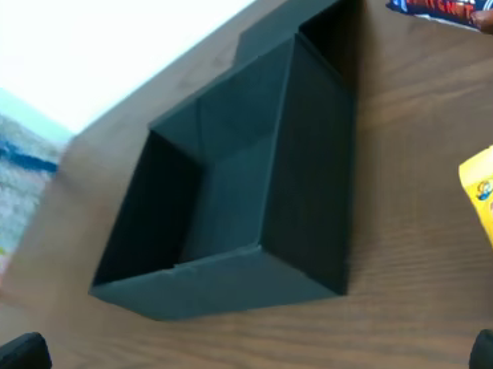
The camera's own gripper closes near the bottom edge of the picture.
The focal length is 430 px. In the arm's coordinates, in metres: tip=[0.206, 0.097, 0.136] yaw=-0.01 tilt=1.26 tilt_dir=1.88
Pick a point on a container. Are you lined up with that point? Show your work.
Container: pixel (233, 197)
Where the gripper would land if lowered straight down: below the picture
Gap right in the picture: about -0.166 m
Gap up in the picture: about 0.241 m
Picture right, in the arm's axes = (cos(yaw), sin(yaw)) = (cos(-0.01), sin(-0.01)) = (1.000, -0.010)
Picture up, in the arm's axes = (-sin(yaw), cos(yaw)) = (0.010, 1.000)
Move = gap right * picture right + gap up * picture up = -0.166 * (1.000, -0.010) + 0.241 * (0.010, 1.000) = (-0.164, 0.243) m
Goal = tip + move = (0.206, 0.097) + (-0.164, 0.243) = (0.042, 0.340) m
Distance to move = sqrt((-0.164)^2 + 0.243^2) = 0.293 m
Lined up (within 0.02 m)? 0.293 >= 0.02, so no
